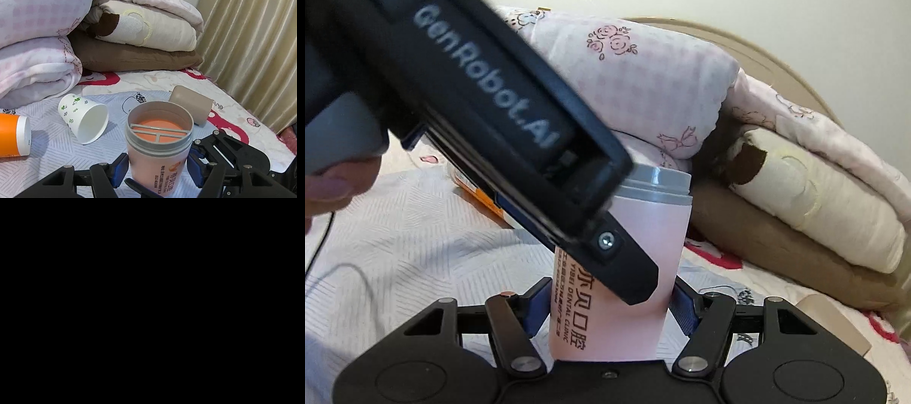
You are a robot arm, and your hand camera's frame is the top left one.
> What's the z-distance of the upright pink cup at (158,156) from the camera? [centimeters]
12.0 cm
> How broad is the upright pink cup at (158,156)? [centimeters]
5.4 cm
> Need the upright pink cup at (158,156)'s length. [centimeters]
8.3 cm
